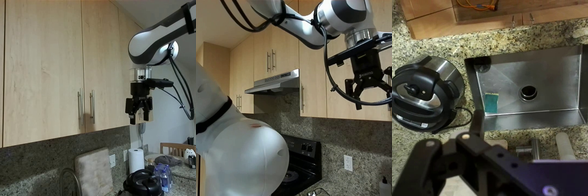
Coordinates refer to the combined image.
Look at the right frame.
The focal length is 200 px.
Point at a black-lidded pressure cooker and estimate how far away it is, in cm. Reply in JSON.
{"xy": [419, 95], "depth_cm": 62.8}
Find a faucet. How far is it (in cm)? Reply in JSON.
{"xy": [536, 148], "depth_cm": 92.2}
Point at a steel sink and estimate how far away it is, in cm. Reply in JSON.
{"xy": [553, 68], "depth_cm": 98.5}
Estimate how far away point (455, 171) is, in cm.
11.5
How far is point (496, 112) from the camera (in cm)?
112.5
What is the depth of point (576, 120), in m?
1.00
